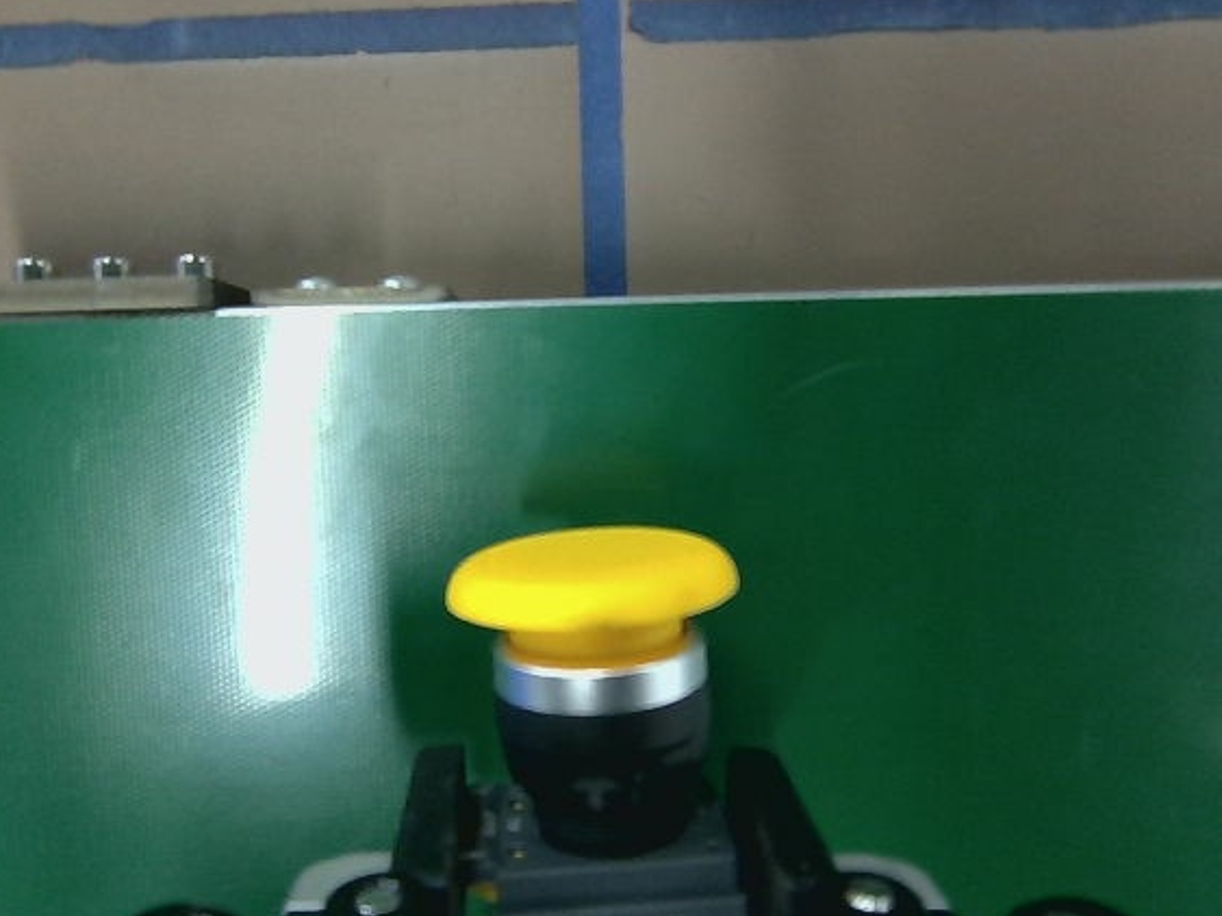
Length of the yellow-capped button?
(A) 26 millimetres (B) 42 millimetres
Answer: B
